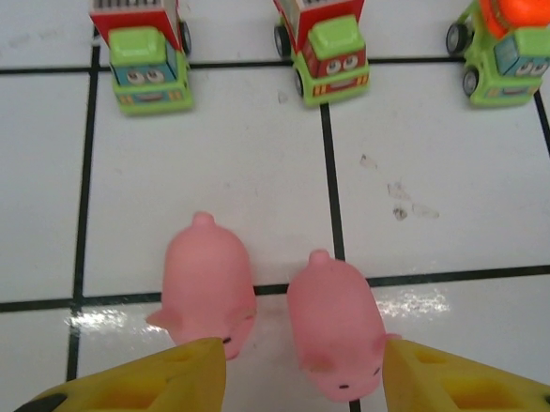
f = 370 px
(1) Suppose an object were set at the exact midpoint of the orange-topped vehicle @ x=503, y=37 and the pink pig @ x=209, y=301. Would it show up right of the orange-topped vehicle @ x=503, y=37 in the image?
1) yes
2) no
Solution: 2
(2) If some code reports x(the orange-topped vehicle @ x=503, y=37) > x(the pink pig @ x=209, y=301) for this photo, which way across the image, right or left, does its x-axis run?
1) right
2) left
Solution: 1
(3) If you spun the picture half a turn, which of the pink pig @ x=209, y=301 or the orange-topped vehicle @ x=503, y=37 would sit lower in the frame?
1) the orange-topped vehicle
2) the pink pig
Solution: 1
